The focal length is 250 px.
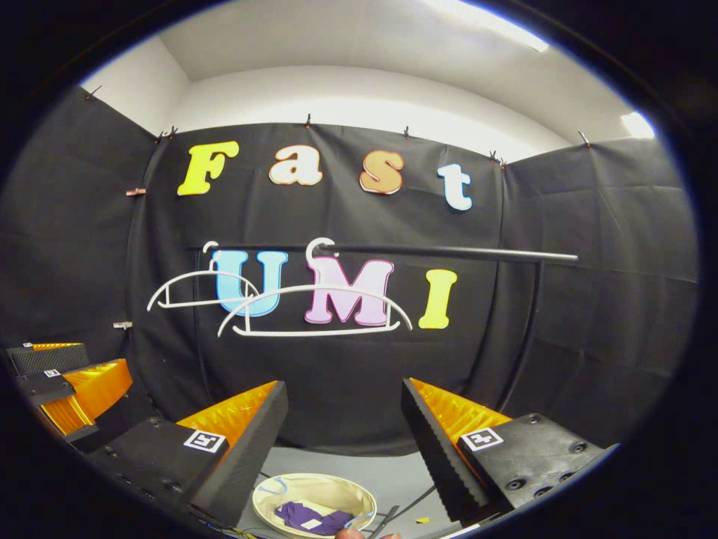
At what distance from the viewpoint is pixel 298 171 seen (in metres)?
0.922

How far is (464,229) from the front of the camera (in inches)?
41.49

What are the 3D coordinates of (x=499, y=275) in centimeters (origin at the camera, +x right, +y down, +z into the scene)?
(72.9, 2.8, 108.3)

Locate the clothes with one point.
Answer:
[312, 517]

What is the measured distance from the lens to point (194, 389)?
0.862 meters

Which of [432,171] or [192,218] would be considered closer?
[192,218]

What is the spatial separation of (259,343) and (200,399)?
0.586 metres

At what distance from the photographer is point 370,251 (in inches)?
15.09

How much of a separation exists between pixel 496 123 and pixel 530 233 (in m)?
1.172

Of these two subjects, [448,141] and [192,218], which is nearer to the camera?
[192,218]

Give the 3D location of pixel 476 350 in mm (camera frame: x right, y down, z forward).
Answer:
(623, 472, 1078)

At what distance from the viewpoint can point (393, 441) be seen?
1.001 m

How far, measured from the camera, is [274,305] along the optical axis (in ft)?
2.956

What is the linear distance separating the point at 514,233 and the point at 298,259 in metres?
1.084

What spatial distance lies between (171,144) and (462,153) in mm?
1543

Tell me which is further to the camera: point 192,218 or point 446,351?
point 446,351

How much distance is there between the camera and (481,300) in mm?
1074

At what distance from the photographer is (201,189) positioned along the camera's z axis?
2.748 ft
